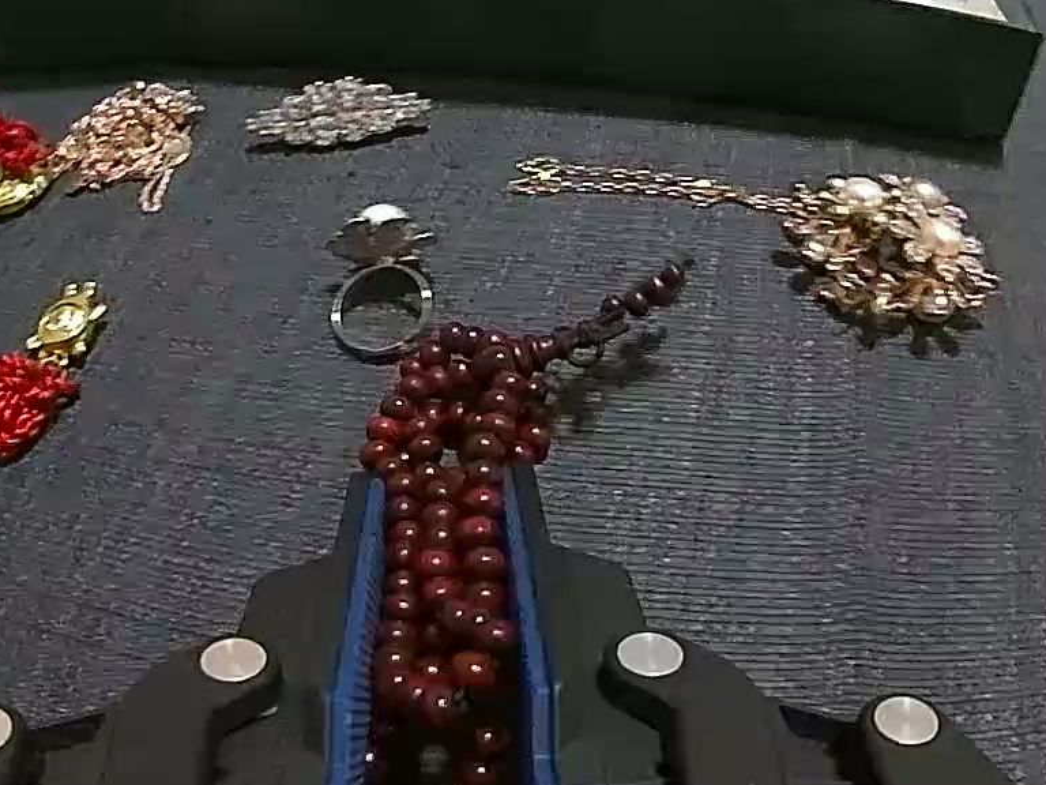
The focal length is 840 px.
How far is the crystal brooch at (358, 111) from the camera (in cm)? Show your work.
Actual span ≈ 4.5 cm
Edges: (245, 127), (429, 102)
Span in pixels = √((429 − 245)² + (127 − 102)²) = 186 px
Depth = focal length × actual span ÷ span in pixels = 840 × 4.5 ÷ 186 = 20.3 cm
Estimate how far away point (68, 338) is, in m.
0.156
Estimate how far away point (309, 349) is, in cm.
15.6
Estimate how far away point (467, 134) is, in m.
0.198
